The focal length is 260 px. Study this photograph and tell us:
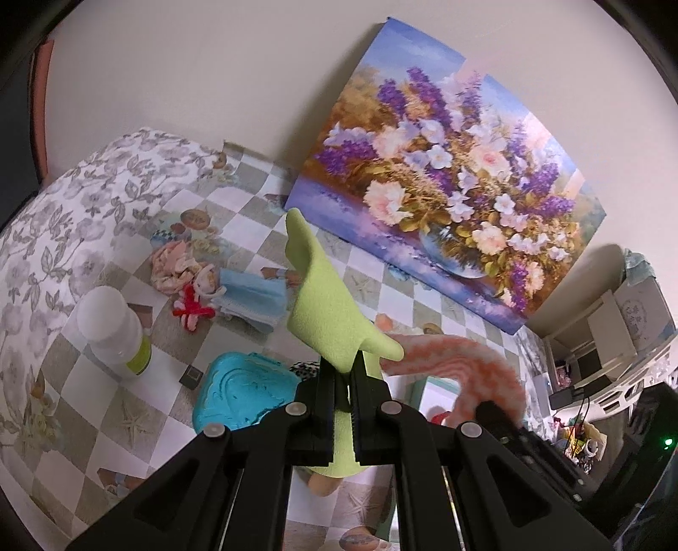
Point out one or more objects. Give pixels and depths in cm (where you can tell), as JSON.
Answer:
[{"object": "blue doll dress", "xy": [250, 297], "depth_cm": 30.0}, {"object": "flower painting", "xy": [445, 190], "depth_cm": 38.5}, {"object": "pink cloth", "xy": [171, 267], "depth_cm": 26.5}, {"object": "striped sock", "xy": [457, 360]}, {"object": "white bottle", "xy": [112, 335]}, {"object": "lime-green cloth", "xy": [322, 297]}]

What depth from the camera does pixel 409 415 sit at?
2.83 inches

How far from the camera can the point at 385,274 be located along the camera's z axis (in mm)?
453

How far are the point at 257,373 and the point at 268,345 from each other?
0.355 ft

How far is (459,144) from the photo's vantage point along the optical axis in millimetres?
338

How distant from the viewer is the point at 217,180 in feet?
1.360

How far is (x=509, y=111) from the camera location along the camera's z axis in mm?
284

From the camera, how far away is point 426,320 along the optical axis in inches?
17.04

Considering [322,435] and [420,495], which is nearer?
[420,495]

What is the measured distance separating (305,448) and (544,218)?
54.9 centimetres

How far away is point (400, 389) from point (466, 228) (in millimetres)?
297

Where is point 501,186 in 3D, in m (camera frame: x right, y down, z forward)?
(0.286, -0.183, 0.361)

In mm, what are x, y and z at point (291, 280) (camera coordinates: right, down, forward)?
(-66, -15, 364)

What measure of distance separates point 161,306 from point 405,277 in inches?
15.81

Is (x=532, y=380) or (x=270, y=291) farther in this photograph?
(x=532, y=380)

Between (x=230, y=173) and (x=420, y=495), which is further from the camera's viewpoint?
(x=230, y=173)

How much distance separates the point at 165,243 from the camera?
0.305 meters

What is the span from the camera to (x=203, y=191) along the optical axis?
0.386m
